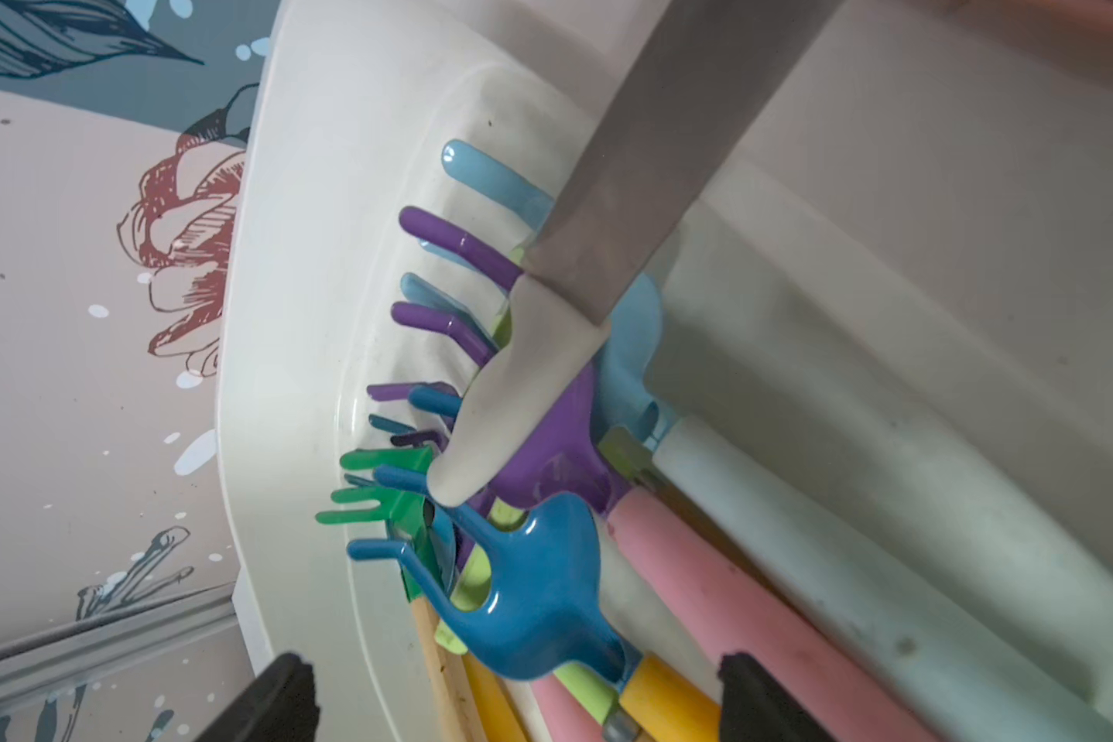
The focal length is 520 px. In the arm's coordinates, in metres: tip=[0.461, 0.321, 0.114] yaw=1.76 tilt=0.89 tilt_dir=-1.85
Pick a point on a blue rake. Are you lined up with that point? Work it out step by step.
Blue rake: pixel (535, 589)
Going straight down, the gripper lands at: (686, 573)
Gap right in the image ≈ -0.042 m
Gap up in the image ≈ -0.015 m
Image right, in the arm's axes = (cos(yaw), sin(yaw)) = (cos(1.76), sin(1.76)) = (-0.188, 0.982)
Image up, in the arm's axes = (-sin(yaw), cos(yaw)) = (-0.982, -0.188)
Move = gap right · image right + gap up · image up = -0.042 · (-0.188, 0.982) + (-0.015) · (-0.982, -0.188) = (0.023, -0.038) m
Goal = tip + move = (0.461, 0.321) + (0.023, -0.038) = (0.484, 0.283) m
Distance to move = √(0.023² + (-0.038)²) = 0.044 m
Lined up (within 0.02 m)? 0.044 ≥ 0.02, so no
